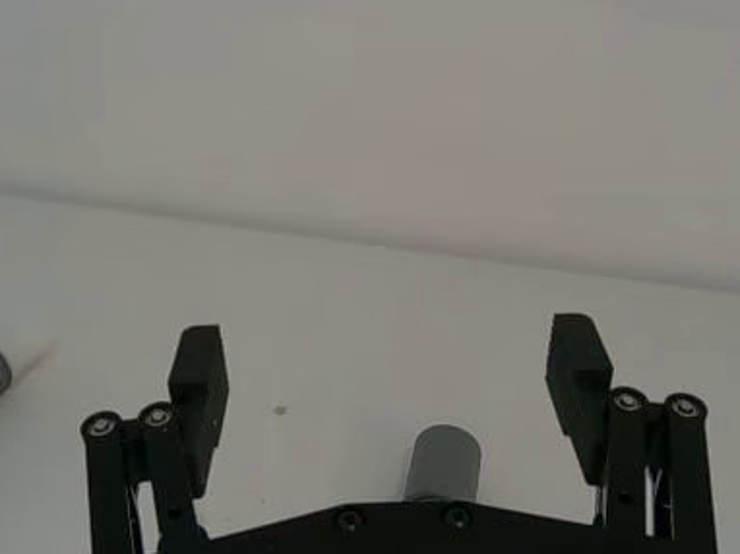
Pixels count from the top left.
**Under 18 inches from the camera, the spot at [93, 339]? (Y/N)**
Y

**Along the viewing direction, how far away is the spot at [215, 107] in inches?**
It's 16.2 inches away.

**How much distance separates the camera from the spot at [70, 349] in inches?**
13.5 inches or so.

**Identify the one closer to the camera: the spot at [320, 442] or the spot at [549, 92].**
The spot at [320, 442] is nearer the lens.

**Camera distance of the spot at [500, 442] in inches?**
Roughly 12.7 inches.

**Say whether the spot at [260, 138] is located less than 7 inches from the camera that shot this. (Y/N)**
N

